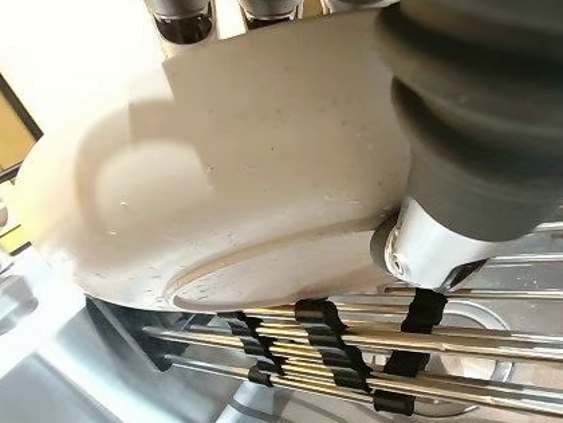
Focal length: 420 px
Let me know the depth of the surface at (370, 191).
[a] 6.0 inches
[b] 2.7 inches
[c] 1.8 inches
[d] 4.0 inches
[d] 4.0 inches
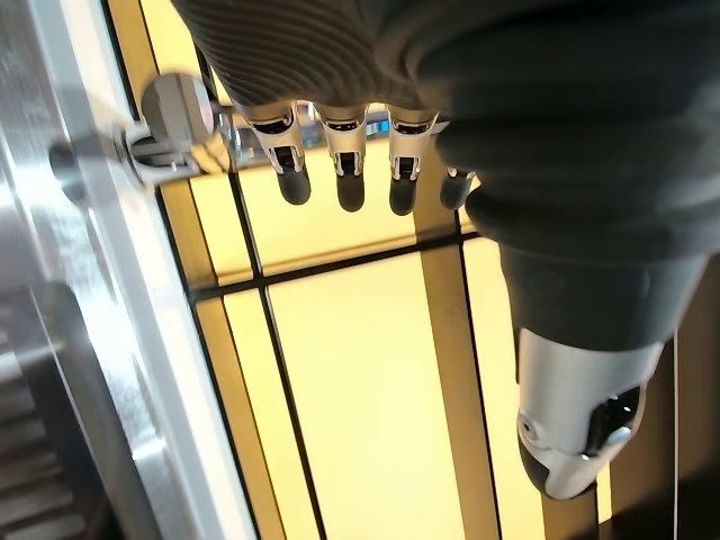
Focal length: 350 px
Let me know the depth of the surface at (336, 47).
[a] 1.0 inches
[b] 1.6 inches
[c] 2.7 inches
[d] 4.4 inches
[c] 2.7 inches
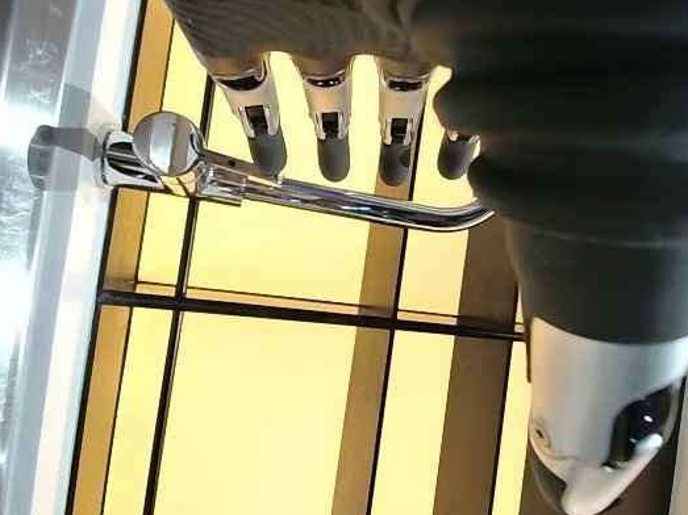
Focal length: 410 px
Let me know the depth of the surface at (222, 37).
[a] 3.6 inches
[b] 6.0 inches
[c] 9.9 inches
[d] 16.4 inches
[a] 3.6 inches
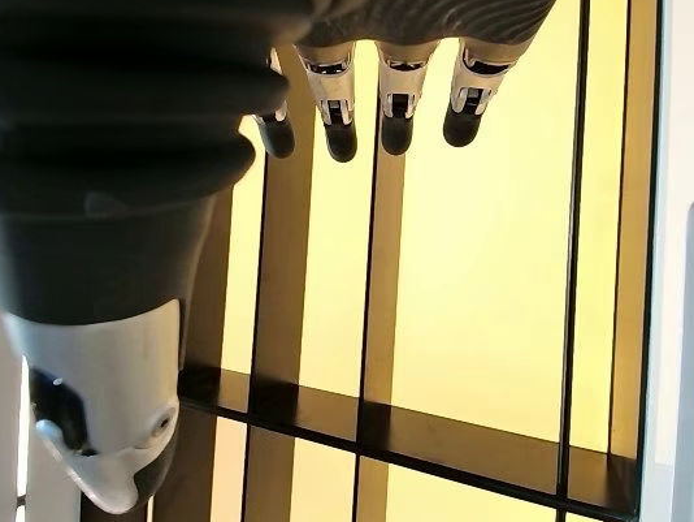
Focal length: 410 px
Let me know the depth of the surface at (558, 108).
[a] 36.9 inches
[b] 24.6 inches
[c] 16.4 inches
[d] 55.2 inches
[b] 24.6 inches
